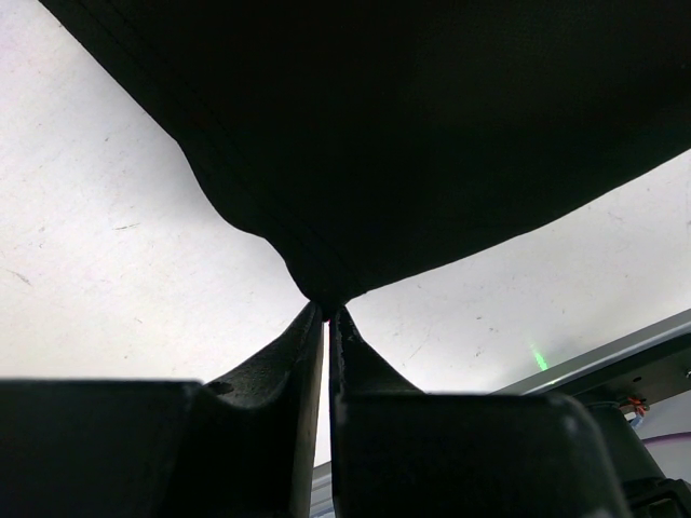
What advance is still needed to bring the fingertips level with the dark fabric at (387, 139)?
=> 52 mm
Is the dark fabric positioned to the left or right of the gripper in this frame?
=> right
